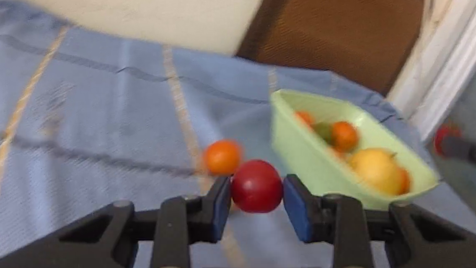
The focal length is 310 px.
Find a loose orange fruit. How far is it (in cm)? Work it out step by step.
Pixel: (223, 156)
Edges: (203, 157), (242, 157)
Span in the image = 242 - 203 = 39 px
True span ≈ 3.3 cm
Depth = focal length × true span / span in the image = 310 × 3.3 / 39 = 26.2 cm
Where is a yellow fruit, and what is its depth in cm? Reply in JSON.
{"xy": [374, 167], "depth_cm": 29.3}
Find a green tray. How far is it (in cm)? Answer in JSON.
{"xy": [414, 162], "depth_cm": 36.3}
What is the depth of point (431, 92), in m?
0.68
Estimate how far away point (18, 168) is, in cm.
15.8
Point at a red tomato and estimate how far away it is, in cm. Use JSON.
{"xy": [256, 186], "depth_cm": 15.0}
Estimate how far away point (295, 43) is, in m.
0.53
